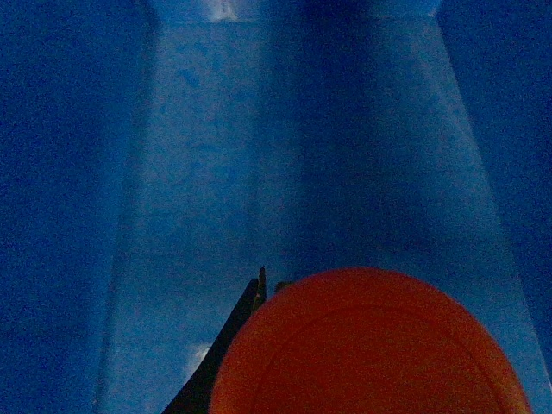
Please tell me whether point [169, 117] or point [173, 294] is farther from the camera. point [169, 117]
Estimate the distance between the camera and point [486, 270]. 0.26 m
Let me check the distance from point [486, 270] to point [173, 294]. 0.23 m
Under 0.1 m from the camera, point [497, 281]? Write 1 for yes and 0 for no. 0
Depth comparison between point [461, 274] and point [57, 172]: which is farther? point [461, 274]
